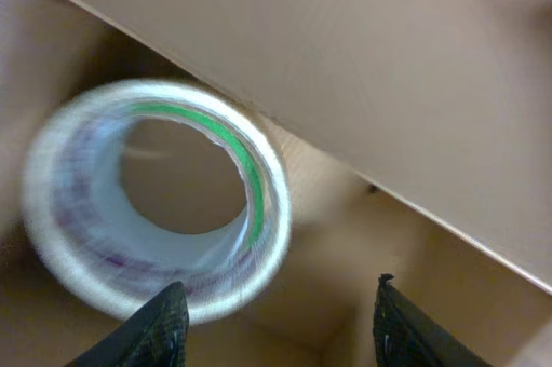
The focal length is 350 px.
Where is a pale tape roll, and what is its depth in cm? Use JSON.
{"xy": [110, 255], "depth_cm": 16.1}
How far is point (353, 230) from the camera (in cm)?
20.1
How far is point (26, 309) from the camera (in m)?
0.15
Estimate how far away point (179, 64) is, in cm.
7.5
